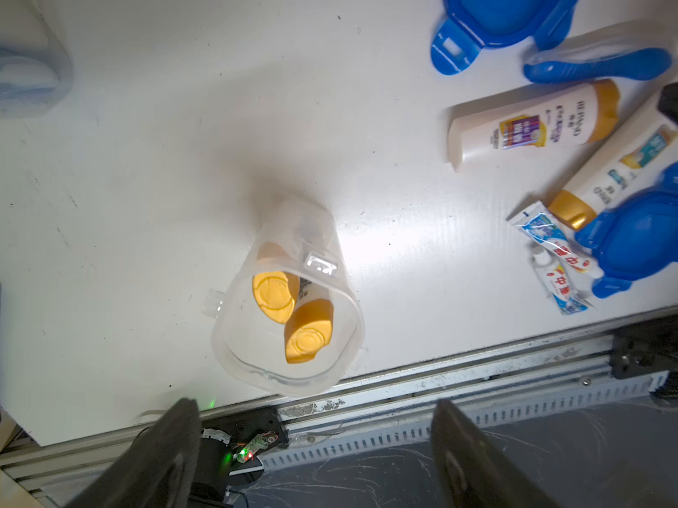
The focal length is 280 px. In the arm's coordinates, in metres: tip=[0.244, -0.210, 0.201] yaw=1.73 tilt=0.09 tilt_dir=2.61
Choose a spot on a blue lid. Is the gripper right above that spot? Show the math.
Blue lid: at (484, 23)
Where the gripper would land: (307, 284)
Offset right in the picture: about 0.131 m
Offset up in the picture: about 0.146 m
Picture right, in the arm's axes = (cos(yaw), sin(yaw)) = (cos(1.73), sin(1.73)) = (-0.159, 0.987)
Picture up, in the arm's axes = (-sin(yaw), cos(yaw)) = (-0.987, -0.159)
Move = offset right * picture right + offset up * picture up = 0.131 * (-0.159, 0.987) + 0.146 * (-0.987, -0.159) = (-0.165, 0.106) m
New position = tip + move = (0.244, -0.210) + (-0.165, 0.106) = (0.079, -0.104) m
Distance to move = sqrt((-0.165)^2 + 0.106^2) = 0.196 m
Lined up (within 0.02 m)? 0.196 >= 0.02, so no
